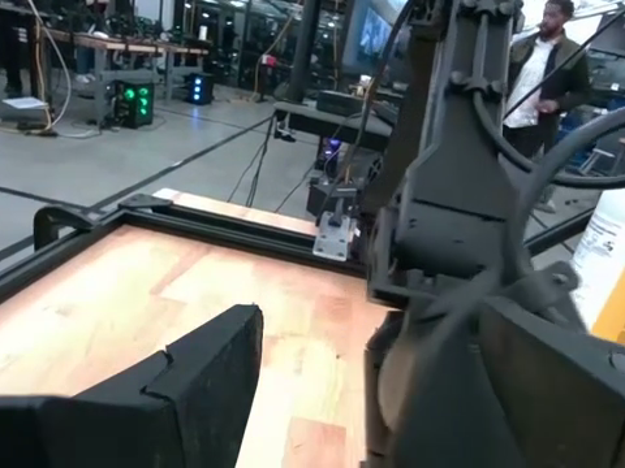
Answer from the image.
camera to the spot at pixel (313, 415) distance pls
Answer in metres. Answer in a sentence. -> From where the picture was taken, the spot at pixel (313, 415) is about 0.36m away.
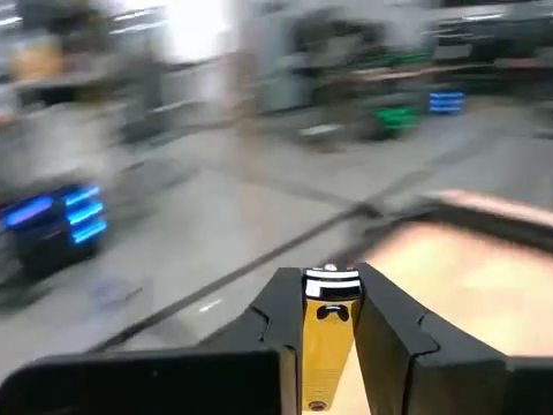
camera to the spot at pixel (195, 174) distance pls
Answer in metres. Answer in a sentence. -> From where the picture was taken, the spot at pixel (195, 174) is about 3.71m away.
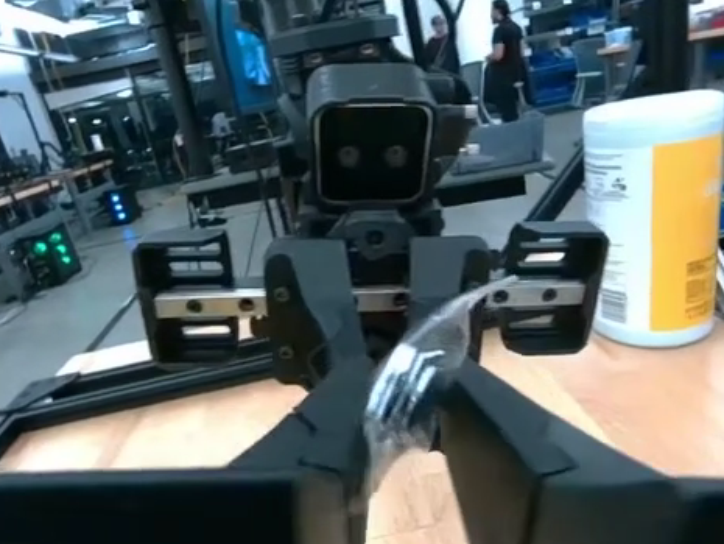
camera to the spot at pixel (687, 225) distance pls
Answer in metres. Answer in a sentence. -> From where the picture was taken, the spot at pixel (687, 225) is about 0.41m away.
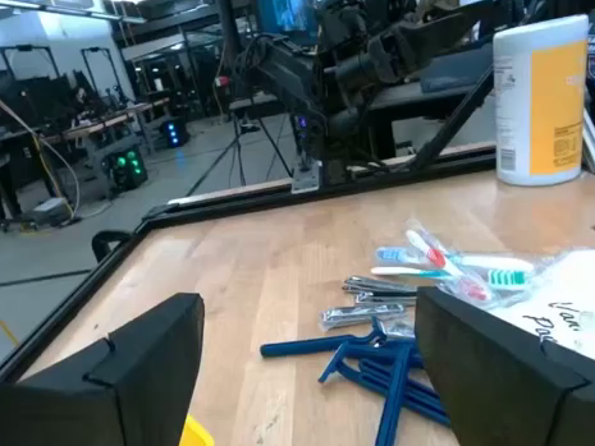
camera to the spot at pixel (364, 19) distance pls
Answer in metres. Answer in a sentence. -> From where the picture was taken, the spot at pixel (364, 19) is about 0.58m away.
